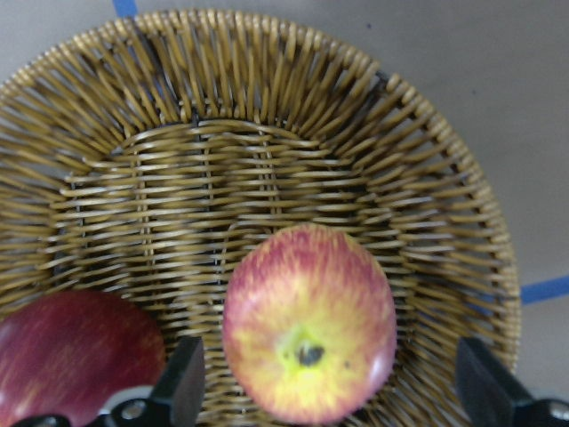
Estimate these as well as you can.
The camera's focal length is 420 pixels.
Camera-to-darker apple at (75, 356) range? Answer in inches. No need to be exact. 6 in
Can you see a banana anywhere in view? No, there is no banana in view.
What's the depth of the basket at (267, 116) in this frame? Answer in inches. No need to be exact. 8 in
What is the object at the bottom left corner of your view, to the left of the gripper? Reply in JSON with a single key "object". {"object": "dark red apple"}
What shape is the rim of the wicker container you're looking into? Round.
